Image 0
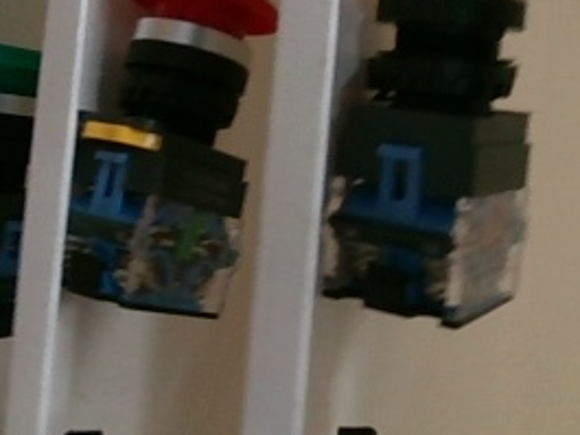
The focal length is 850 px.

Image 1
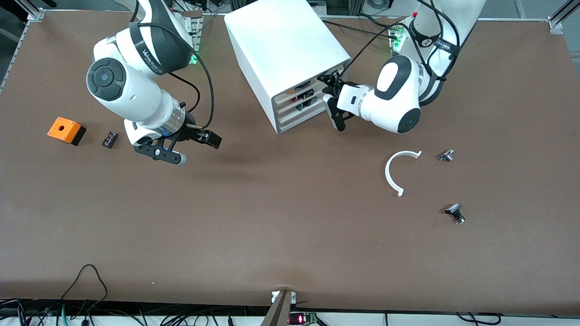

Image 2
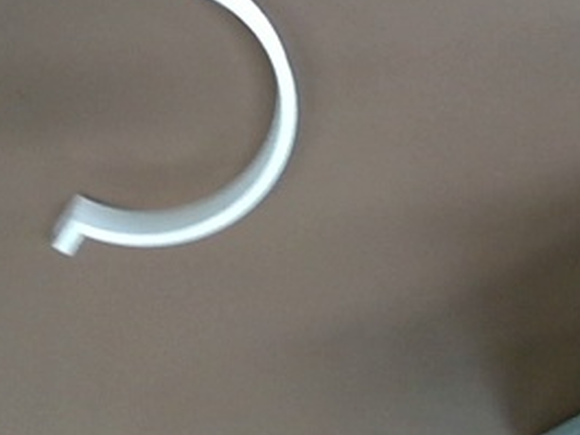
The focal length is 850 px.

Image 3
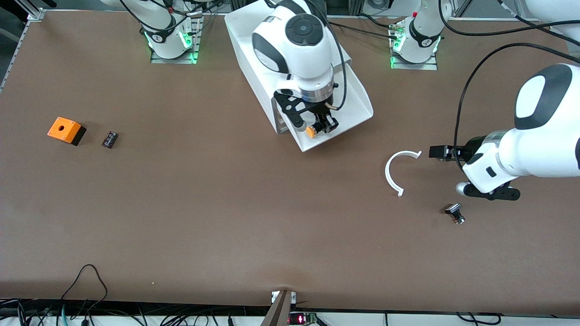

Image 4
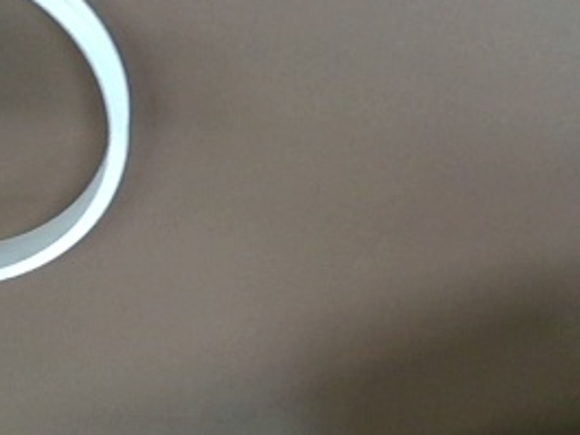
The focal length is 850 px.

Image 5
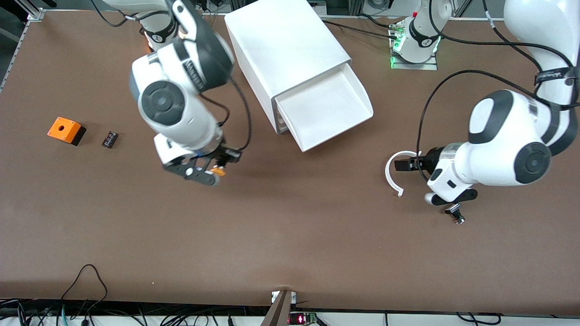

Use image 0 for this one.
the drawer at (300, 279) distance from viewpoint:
15.2 centimeters.
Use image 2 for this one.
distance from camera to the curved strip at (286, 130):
46.9 centimeters.
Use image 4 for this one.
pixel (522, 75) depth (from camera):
40.8 centimeters.
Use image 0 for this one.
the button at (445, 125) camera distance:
15.7 centimeters.
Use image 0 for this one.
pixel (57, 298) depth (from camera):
19.0 centimeters.
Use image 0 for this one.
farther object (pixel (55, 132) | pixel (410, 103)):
Pixel (55, 132).
